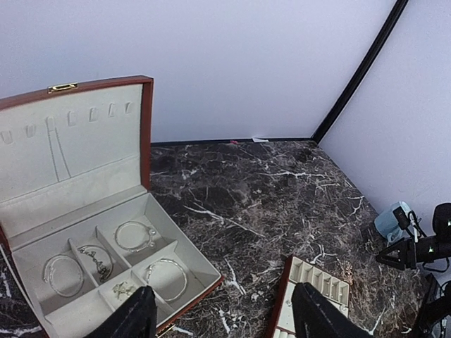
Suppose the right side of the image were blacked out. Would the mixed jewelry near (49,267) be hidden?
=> No.
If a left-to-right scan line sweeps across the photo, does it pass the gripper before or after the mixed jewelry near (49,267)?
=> After.
